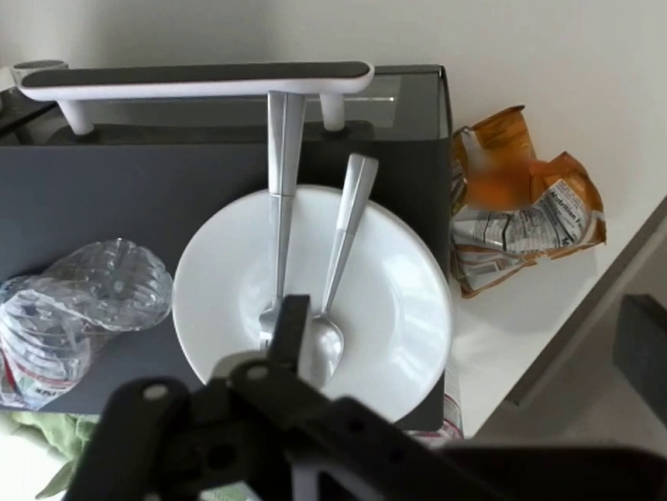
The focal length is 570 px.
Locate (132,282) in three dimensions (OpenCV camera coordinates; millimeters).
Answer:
(-114, 18, 330)

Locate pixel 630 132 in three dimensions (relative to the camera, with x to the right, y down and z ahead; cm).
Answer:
(25.5, -10.1, 47.8)

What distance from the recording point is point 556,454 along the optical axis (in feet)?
0.305

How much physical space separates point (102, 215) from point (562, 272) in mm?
410

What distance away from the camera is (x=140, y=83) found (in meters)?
0.318

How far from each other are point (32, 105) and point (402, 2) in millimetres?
296

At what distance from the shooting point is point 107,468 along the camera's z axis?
0.296 feet

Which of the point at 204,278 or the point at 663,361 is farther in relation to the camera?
the point at 204,278

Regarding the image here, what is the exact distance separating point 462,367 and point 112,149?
0.426m

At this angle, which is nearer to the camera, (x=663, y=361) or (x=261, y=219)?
(x=663, y=361)

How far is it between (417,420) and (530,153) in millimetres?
242

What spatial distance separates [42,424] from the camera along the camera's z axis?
661 mm

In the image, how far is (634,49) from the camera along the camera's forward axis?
45.1 centimetres

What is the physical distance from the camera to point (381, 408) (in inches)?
14.30

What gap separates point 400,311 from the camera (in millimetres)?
339

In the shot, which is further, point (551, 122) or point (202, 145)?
point (551, 122)

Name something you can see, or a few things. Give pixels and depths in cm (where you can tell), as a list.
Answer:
- crumpled clear plastic bottle [70, 312]
- silver spoon [345, 222]: 31.3 cm
- white plate [402, 282]: 32.7 cm
- black toaster oven [116, 188]: 35.0 cm
- silver fork [284, 146]: 29.9 cm

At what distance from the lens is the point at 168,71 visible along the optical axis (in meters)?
0.327
